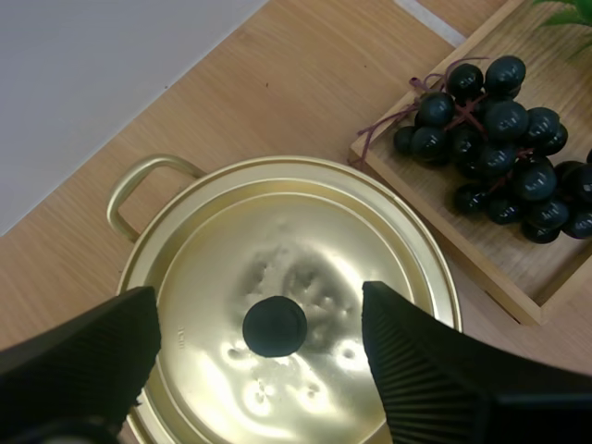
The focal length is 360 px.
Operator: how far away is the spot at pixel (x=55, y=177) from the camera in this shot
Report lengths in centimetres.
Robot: About 28.6 cm from the camera.
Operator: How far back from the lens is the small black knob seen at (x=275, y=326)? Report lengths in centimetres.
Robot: Looks like 14.9 cm.
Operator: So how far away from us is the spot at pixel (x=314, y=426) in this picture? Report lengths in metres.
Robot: Roughly 0.166 m from the viewpoint.
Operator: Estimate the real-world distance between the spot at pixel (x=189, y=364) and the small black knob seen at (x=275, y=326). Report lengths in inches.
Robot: They're about 2.3 in apart.
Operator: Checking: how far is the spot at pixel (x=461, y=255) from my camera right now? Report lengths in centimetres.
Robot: Close to 22.9 cm.
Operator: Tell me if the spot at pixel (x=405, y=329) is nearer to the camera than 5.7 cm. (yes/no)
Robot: no
